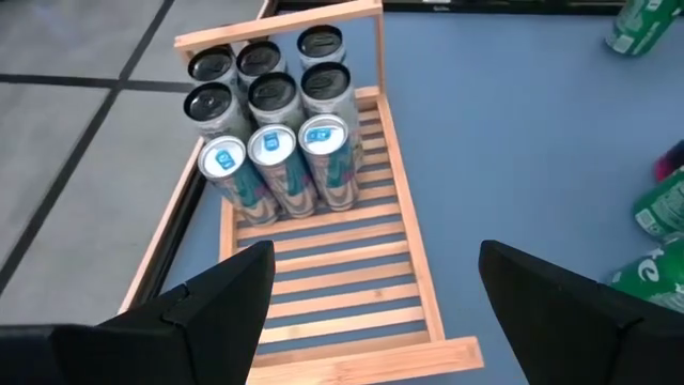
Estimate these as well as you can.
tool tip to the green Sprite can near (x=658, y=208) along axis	25 centimetres
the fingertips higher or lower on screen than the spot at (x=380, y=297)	Higher
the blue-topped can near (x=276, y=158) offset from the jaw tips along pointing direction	25 centimetres
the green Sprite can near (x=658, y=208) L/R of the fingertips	Right
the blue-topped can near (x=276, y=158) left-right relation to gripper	Left
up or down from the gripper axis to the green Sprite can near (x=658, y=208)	Down
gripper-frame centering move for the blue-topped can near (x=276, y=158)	Left by 8 centimetres, down by 3 centimetres
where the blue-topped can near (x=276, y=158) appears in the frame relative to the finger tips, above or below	Above
